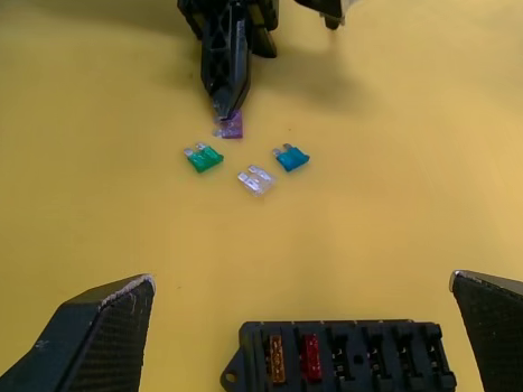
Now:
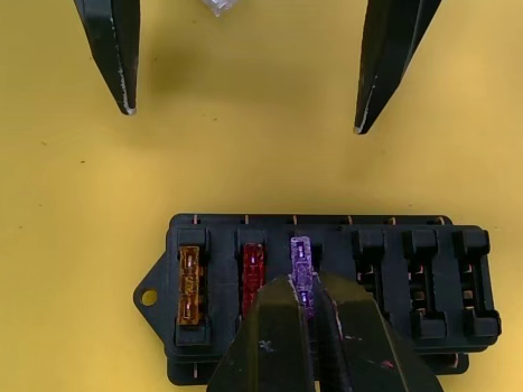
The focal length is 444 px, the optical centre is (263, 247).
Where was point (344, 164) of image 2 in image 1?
[343, 288]
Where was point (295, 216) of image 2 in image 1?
[322, 321]
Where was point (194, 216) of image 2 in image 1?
[260, 322]
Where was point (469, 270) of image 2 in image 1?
[432, 349]
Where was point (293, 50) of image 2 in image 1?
[304, 218]
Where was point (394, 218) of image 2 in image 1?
[382, 321]
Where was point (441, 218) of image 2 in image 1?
[409, 320]
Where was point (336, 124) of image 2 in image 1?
[336, 263]
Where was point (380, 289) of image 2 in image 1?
[382, 361]
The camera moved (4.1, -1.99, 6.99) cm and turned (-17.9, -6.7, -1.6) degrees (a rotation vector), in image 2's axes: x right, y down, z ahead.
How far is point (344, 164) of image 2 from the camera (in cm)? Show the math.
In image 1: (343, 288)
Lens distortion: small
Without the rotation = (343, 288) rotated by (17.9, 6.7, 1.6) degrees = (401, 150)
Parallax in x = 401 - 344 = 57 px
Pixels from centre = 401 - 263 = 138 px
Depth = (focal length * move right - pixels from centre * move ahead) / parallax = (444 * 4.1 - 138 * 6.99) / 57 = (1820.4 - 964.62) / 57 = 855.78 / 57 = 15.0 cm
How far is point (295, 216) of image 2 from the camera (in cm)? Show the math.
In image 1: (322, 321)
Lens distortion: small
Without the rotation = (322, 321) rotated by (17.9, 6.7, 1.6) degrees = (376, 183)
Parallax in x = 376 - 295 = 81 px
Pixels from centre = 376 - 263 = 113 px
Depth = (focal length * move right - pixels from centre * move ahead) / parallax = (444 * 4.1 - 113 * 6.99) / 81 = (1820.4 - 789.87) / 81 = 1030.53 / 81 = 12.7 cm
